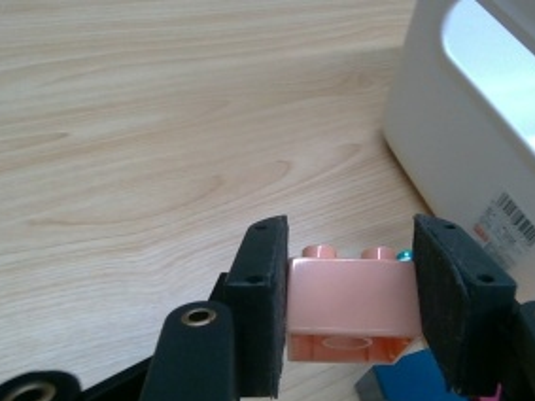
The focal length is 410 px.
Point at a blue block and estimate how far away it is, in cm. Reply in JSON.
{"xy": [411, 398], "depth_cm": 15.4}
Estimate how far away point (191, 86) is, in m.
0.28
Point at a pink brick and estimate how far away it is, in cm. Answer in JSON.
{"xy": [348, 303], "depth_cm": 9.8}
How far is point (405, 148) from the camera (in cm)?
23.9
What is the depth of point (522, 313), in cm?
6.9
